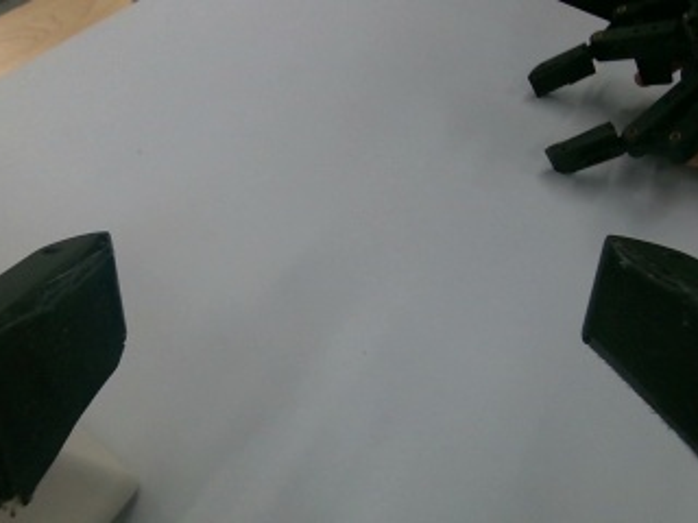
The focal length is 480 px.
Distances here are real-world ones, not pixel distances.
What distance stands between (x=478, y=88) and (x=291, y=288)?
218mm

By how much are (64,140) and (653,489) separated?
38.0cm

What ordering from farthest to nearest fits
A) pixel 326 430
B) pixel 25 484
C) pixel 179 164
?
pixel 179 164 > pixel 326 430 > pixel 25 484

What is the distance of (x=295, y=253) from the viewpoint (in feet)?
0.883

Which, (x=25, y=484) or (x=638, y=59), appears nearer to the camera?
(x=25, y=484)

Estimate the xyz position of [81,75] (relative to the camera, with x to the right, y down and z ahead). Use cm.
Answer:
(-19.3, -13.5, 32.9)

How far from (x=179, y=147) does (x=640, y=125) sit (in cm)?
28.0

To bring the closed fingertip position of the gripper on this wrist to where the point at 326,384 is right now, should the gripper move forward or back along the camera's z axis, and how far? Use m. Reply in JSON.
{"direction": "forward", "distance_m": 0.120}

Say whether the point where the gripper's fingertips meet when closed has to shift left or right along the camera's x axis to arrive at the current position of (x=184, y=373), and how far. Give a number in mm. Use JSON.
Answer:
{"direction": "left", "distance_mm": 84}

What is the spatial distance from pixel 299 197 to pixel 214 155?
0.064m

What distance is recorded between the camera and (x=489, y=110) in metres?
0.346

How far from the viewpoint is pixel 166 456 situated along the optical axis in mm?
207

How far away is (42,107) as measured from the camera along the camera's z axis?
309 millimetres

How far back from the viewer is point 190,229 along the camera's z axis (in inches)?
10.66

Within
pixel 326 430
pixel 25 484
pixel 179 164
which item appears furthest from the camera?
pixel 179 164

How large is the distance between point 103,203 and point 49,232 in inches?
1.32

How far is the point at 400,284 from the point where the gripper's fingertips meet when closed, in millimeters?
156

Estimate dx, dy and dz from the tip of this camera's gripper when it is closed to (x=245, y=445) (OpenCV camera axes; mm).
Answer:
(-51, 82, 101)

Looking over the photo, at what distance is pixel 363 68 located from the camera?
0.358m

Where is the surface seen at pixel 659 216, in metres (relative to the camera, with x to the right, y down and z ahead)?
(0.198, -0.029, 0.312)

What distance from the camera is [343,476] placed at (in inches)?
8.32

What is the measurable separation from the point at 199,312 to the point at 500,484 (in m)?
0.167

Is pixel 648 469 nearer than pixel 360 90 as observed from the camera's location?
Yes

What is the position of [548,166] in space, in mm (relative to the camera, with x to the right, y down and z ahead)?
(133, -64, 324)

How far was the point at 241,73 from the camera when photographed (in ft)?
1.132

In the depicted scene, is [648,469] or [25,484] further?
[648,469]

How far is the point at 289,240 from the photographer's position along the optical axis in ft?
0.896
